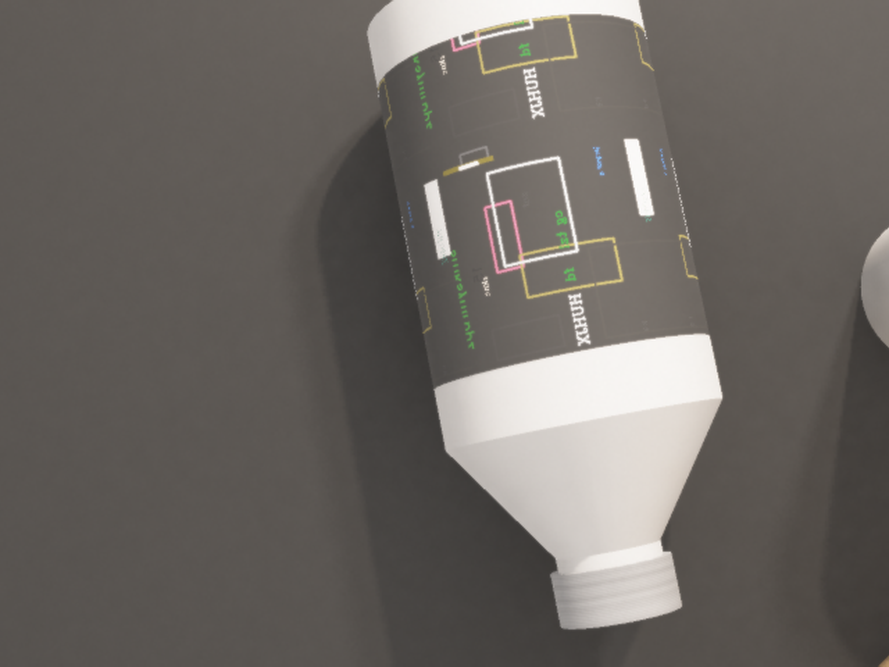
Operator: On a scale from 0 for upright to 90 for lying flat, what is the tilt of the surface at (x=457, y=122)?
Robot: 58°
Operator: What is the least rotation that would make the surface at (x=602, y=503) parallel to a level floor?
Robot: 35°
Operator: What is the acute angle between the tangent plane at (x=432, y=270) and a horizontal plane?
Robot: 60°
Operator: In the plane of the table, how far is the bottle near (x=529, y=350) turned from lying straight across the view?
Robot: 79°
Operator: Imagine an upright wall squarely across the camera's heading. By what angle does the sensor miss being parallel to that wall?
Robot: 83°
